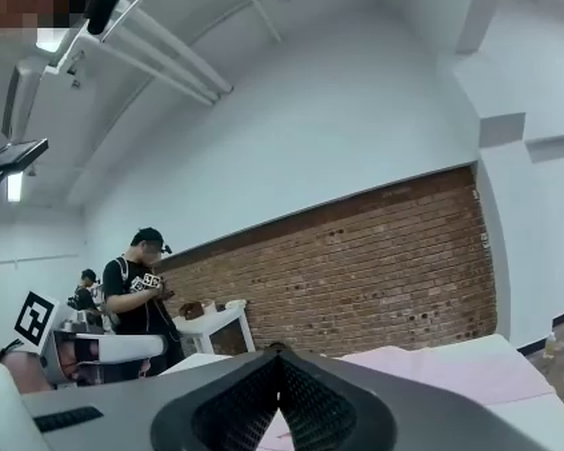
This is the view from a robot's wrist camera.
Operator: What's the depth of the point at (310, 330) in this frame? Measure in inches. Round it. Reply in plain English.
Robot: Along the camera's viewing axis, the point at (310, 330) is 60in out.
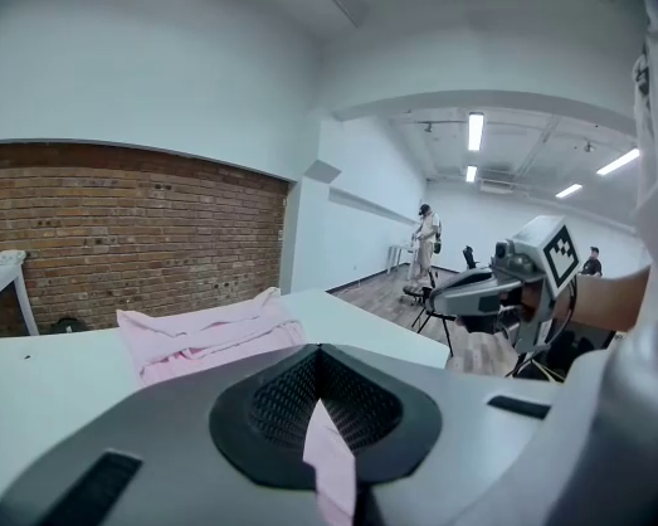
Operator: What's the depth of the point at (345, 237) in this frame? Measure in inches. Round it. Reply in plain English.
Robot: Along the camera's viewing axis, the point at (345, 237) is 113in out.
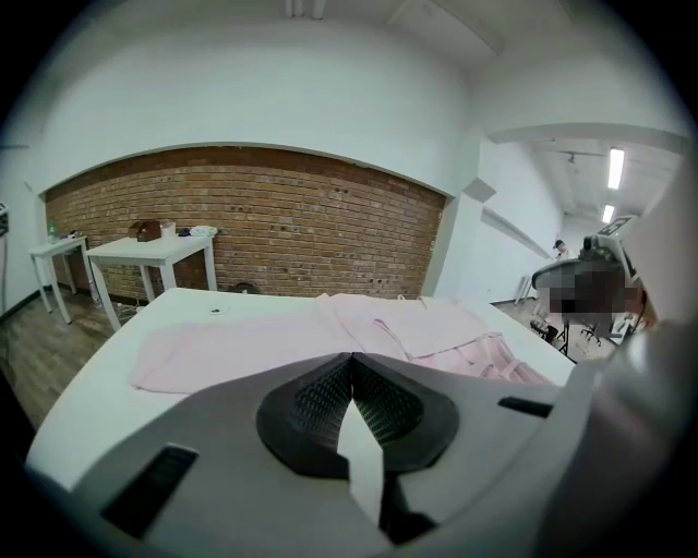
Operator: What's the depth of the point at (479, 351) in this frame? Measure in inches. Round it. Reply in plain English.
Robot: Along the camera's viewing axis, the point at (479, 351) is 12in out.
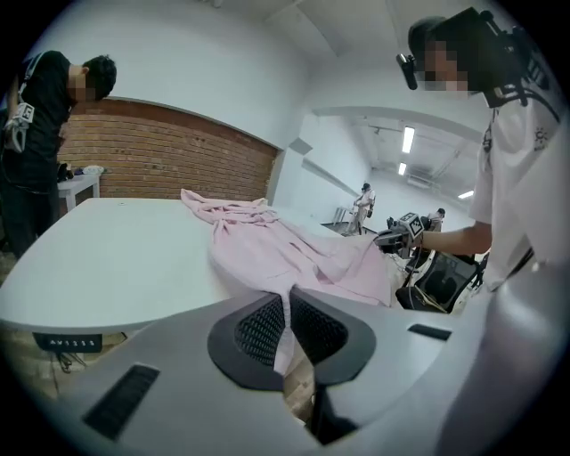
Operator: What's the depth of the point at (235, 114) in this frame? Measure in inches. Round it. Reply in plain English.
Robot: Along the camera's viewing axis, the point at (235, 114) is 46in out.
